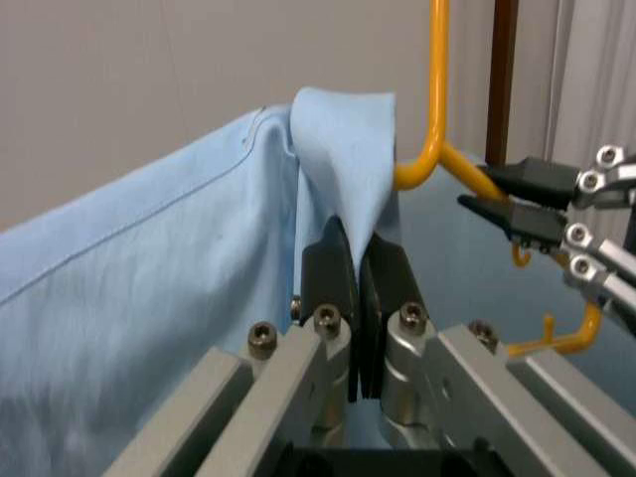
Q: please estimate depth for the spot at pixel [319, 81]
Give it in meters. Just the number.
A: 0.690
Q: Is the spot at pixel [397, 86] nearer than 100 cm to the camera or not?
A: Yes
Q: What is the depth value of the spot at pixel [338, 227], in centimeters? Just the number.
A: 13.0
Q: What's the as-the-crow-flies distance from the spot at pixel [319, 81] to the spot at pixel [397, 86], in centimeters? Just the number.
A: 20.9
